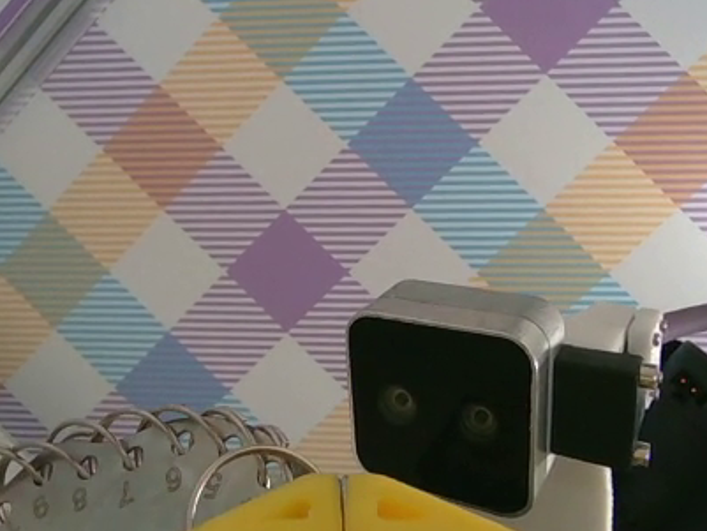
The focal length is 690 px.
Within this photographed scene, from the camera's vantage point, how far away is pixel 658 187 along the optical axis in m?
0.648

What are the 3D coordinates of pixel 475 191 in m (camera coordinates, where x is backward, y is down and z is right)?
(-0.665, -0.071, 0.116)

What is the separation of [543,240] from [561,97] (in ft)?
0.441

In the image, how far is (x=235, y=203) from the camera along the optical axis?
27.09 inches

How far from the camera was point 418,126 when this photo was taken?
2.167 ft

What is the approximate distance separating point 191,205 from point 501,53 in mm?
334

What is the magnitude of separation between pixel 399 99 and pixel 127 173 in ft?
0.924

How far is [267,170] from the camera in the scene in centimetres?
68.1

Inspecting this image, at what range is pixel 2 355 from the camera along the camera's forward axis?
73.3 cm

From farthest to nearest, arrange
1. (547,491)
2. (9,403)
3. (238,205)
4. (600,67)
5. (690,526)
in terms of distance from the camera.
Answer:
(9,403) → (238,205) → (600,67) → (690,526) → (547,491)

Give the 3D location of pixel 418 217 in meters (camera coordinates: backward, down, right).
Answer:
(-0.674, -0.046, 0.063)

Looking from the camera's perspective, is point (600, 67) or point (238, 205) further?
point (238, 205)

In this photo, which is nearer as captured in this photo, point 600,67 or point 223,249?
point 600,67

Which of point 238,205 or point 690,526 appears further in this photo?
point 238,205

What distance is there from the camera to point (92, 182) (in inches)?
27.46

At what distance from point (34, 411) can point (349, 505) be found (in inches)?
29.63

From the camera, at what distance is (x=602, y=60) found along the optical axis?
635 mm

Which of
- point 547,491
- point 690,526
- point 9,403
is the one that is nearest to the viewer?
point 547,491

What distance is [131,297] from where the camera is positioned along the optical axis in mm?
712

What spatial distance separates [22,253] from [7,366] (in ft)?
0.408

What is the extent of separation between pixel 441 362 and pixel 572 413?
0.094 ft

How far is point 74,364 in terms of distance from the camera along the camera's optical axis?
727mm

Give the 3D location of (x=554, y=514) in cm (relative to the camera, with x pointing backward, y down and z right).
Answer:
(-15.6, 5.5, 4.5)
